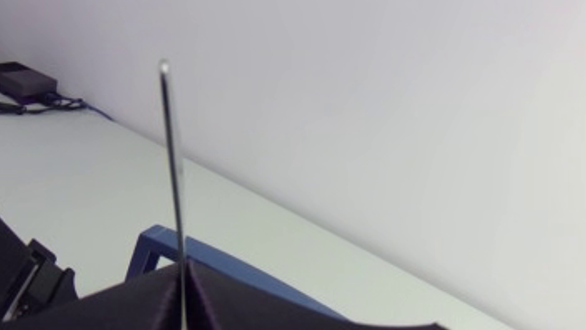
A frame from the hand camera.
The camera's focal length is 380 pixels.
* **depth order the point at (x=338, y=184) vs the point at (x=57, y=22) - farther:** The point at (x=57, y=22)
* **depth excess of the point at (x=432, y=122) over the point at (x=333, y=297):** 82 millimeters
* **the point at (x=446, y=252) depth value:** 662 millimeters
* **distance from the point at (x=57, y=22) to the point at (x=338, y=184):** 855 millimeters
* **deeper of the point at (x=79, y=195) and the point at (x=80, y=160):** The point at (x=80, y=160)
* **the point at (x=432, y=122) / the point at (x=446, y=252) distance:** 238 millimeters
* **the point at (x=333, y=297)–the point at (x=80, y=160) distance:** 515 millimeters
